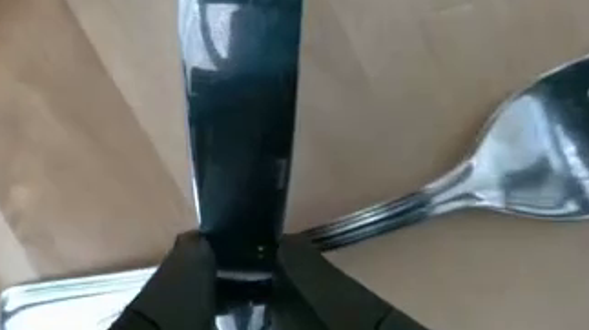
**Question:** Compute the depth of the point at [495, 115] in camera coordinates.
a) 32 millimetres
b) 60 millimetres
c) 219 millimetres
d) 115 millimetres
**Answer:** d

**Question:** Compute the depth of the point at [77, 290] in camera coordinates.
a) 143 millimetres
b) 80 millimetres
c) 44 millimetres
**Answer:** a

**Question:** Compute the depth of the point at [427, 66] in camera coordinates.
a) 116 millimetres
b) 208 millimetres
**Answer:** a

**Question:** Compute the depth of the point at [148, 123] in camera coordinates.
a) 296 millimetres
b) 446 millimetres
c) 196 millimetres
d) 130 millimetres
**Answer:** d

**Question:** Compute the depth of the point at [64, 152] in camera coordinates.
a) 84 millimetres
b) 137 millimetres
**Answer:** b

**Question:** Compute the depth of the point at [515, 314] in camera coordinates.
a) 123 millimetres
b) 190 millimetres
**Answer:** a

